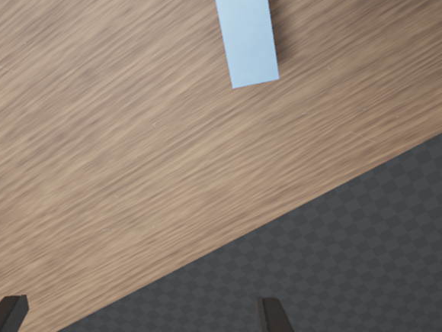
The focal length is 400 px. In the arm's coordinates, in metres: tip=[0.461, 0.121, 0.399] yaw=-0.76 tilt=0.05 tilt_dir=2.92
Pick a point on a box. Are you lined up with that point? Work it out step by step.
Box: at (245, 24)
Going straight down, the gripper lands at: (193, 76)
Gap right in the picture ≈ 0.050 m
Gap up in the picture ≈ 0.063 m
Picture right, in the arm's axes = (cos(yaw), sin(yaw)) = (cos(-0.76), sin(-0.76)) = (0.725, -0.689)
Picture up, in the arm's axes = (-sin(yaw), cos(yaw)) = (0.689, 0.725)
Move = gap right * picture right + gap up * picture up = 0.050 * (0.725, -0.689) + 0.063 * (0.689, 0.725) = (0.080, 0.011) m
Target = tip + move = (0.461, 0.121) + (0.080, 0.011) = (0.541, 0.132) m
Length of the move = sqrt(0.080^2 + 0.011^2) = 0.081 m
Lined up (within 0.02 m)? 0.081 >= 0.02, so no
